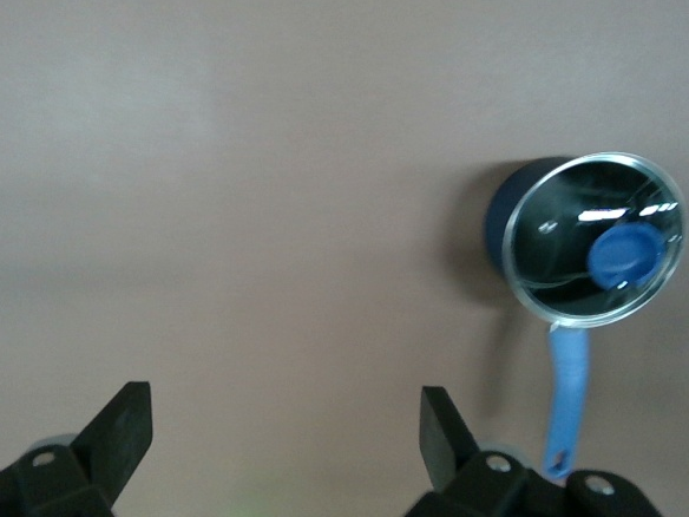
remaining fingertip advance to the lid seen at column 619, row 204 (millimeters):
271
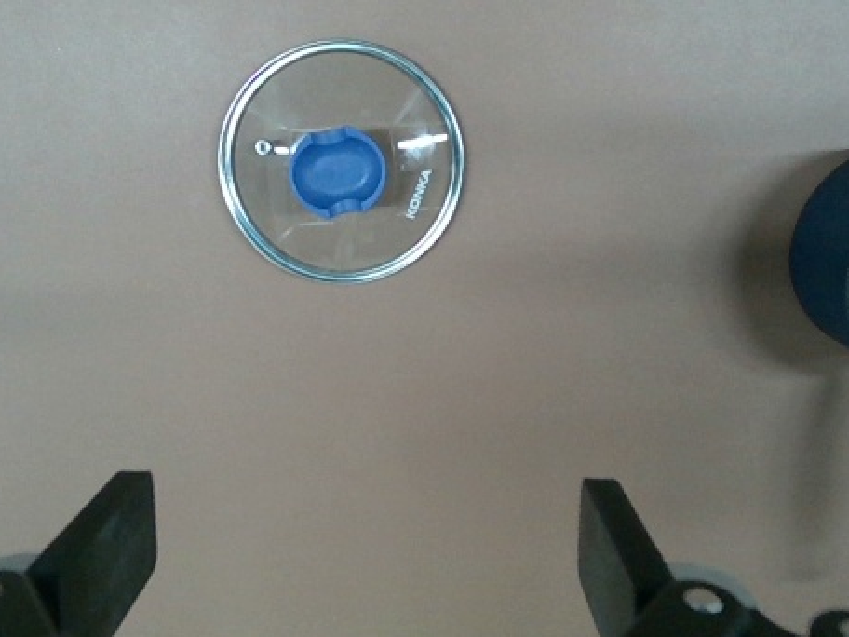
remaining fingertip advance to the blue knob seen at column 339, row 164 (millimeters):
306
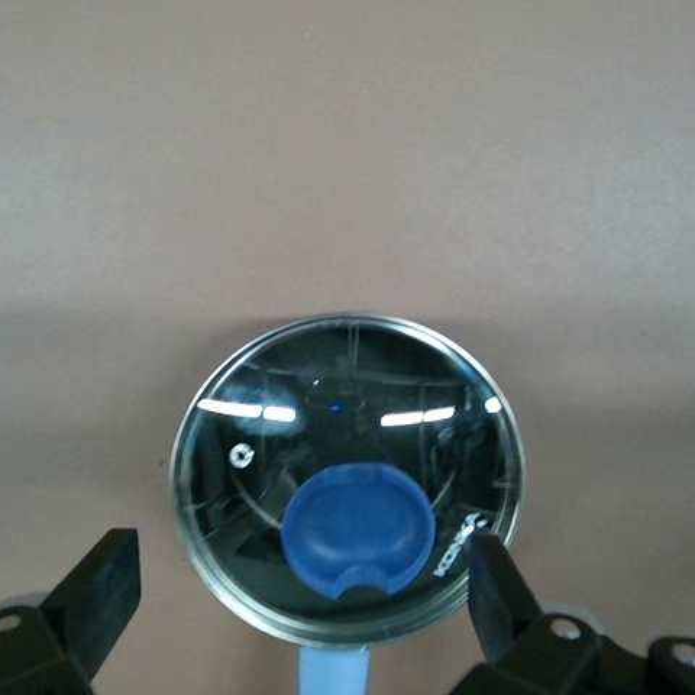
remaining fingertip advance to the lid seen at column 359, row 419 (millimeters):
105
